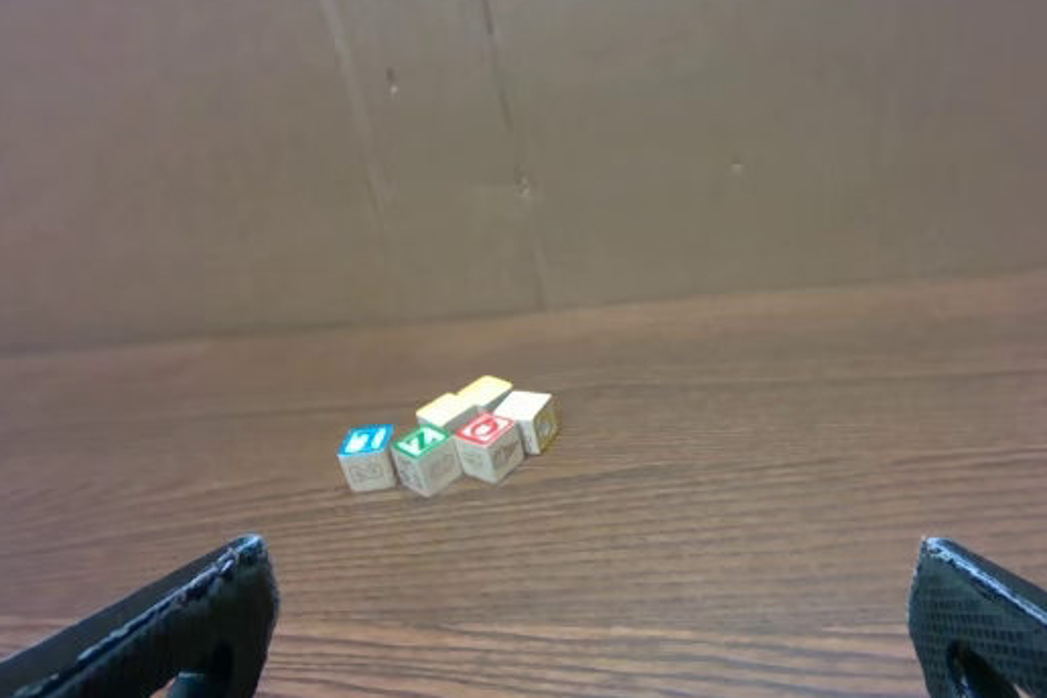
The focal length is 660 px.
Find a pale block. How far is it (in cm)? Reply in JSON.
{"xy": [425, 455], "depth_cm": 40.6}
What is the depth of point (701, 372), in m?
0.50
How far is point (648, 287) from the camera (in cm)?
62.9
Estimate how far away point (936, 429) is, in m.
0.40
